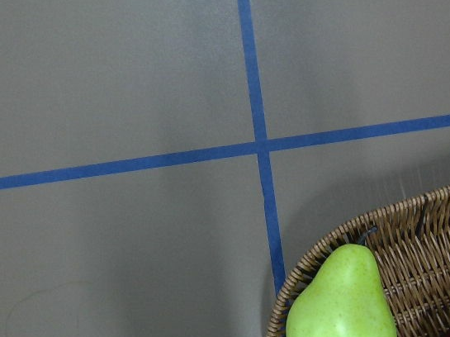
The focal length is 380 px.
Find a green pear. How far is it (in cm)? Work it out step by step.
Position in the image: (340, 323)
Opposite edges: (286, 334), (387, 303)
Apparent size = √((387 - 286)² + (334 - 303)²) = 106 px
Physical size ≈ 6.9 cm
Depth = focal length · physical size / apparent size = 380 · 6.9 / 106 = 24.7 cm
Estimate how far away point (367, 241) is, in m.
0.289
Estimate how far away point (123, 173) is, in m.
0.315
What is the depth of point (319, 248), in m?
0.270
